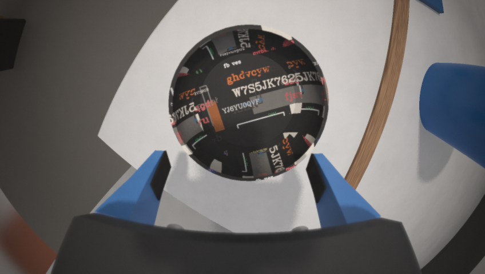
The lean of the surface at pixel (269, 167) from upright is 10 degrees.
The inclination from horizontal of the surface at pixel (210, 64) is 43 degrees.
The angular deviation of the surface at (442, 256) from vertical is 0 degrees.
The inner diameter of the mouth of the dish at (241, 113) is 9.6 centimeters.
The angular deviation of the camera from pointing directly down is 21 degrees.
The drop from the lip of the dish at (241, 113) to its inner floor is 2.6 centimeters.
